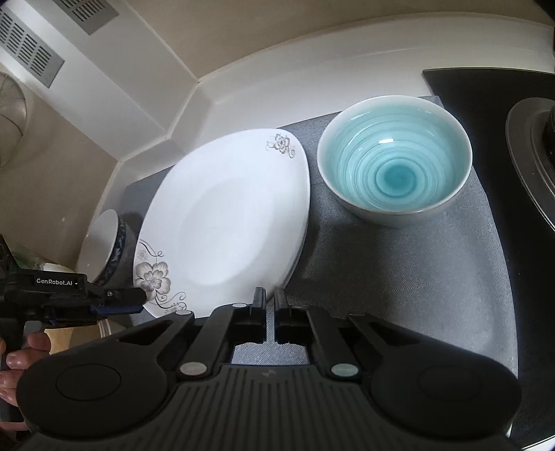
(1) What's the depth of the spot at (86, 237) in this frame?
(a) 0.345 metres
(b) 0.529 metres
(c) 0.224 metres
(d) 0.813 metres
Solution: (a)
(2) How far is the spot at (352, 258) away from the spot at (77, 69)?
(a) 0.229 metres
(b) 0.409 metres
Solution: (b)
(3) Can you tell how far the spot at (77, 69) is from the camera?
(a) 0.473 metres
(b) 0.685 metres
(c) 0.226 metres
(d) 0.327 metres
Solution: (c)
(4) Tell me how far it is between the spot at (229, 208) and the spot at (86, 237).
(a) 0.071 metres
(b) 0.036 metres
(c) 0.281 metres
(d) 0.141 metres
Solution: (c)
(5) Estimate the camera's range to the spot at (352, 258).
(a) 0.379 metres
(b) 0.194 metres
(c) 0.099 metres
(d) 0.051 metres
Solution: (b)
